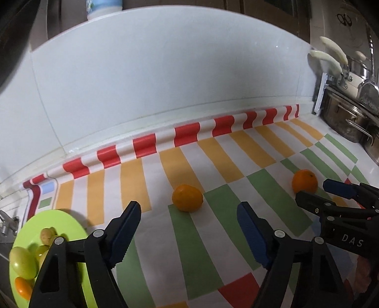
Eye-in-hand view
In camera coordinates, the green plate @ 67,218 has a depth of 137 mm.
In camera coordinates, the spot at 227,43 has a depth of 207 mm.
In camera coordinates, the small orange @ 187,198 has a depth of 159 mm.
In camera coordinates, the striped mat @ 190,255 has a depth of 128 mm.
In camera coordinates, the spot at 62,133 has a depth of 187 mm.
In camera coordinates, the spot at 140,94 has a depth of 214 mm.
